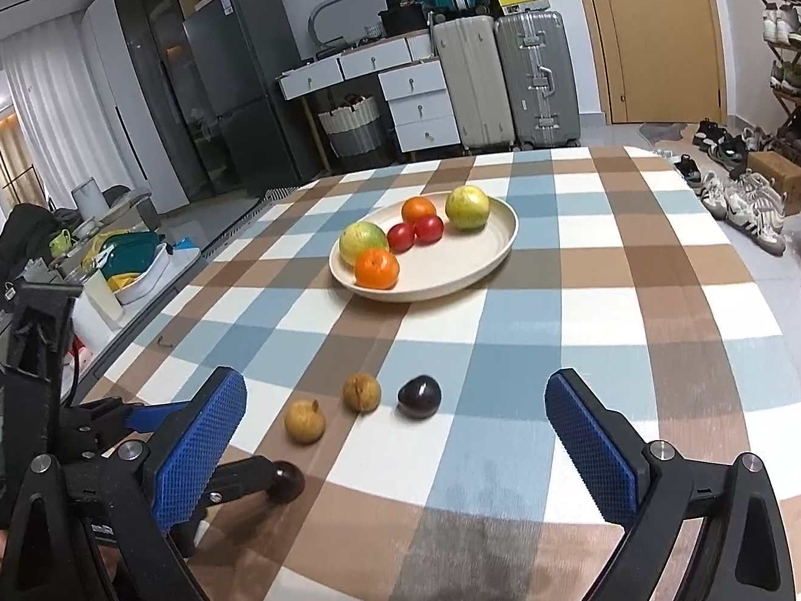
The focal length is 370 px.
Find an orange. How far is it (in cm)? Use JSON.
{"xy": [376, 267], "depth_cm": 30.9}
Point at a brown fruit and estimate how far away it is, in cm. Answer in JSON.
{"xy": [359, 393], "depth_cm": 21.3}
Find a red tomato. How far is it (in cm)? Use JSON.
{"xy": [430, 229], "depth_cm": 35.9}
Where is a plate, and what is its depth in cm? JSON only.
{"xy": [437, 269], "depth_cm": 32.8}
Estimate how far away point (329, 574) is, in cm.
13.5
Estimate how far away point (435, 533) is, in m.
0.145
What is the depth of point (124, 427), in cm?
12.4
